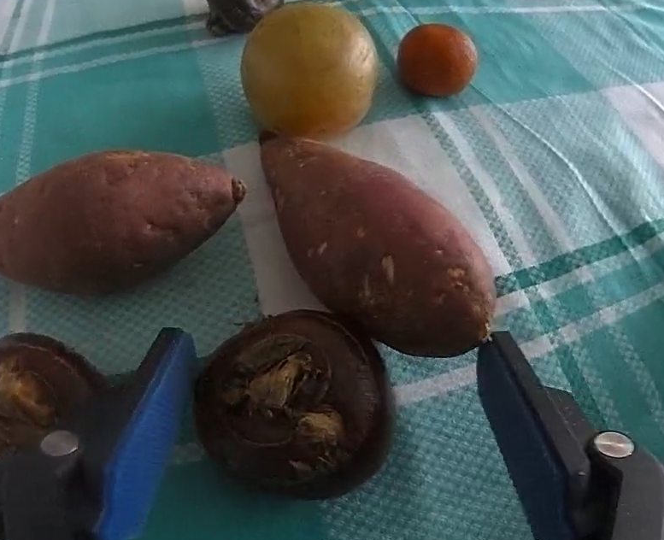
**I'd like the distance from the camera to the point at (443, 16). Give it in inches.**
Roughly 9.5 in

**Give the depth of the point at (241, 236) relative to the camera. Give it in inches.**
Roughly 6.4 in

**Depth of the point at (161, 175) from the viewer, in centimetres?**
Roughly 13.1 cm

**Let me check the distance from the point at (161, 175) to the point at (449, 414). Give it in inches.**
Roughly 3.9 in

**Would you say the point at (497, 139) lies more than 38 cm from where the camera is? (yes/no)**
No

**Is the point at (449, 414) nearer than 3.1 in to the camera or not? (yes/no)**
No

